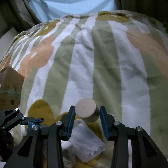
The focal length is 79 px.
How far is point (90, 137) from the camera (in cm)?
13.1
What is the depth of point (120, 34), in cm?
18.1
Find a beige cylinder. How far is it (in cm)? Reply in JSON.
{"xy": [86, 109], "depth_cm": 9.9}
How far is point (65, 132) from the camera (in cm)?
6.6
